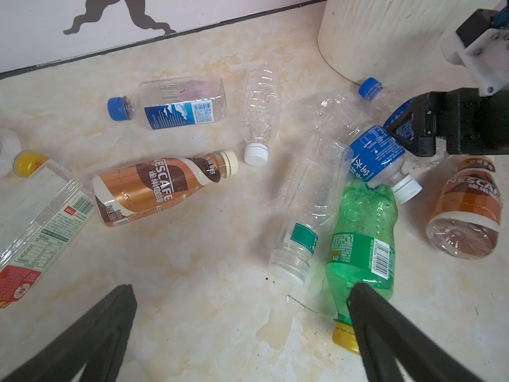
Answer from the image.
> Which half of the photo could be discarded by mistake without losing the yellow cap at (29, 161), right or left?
Right
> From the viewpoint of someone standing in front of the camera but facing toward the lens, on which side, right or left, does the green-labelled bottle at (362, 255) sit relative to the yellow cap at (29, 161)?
Left
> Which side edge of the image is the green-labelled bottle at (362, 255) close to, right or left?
Right
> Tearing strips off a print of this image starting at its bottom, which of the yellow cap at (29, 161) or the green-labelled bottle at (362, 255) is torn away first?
The green-labelled bottle
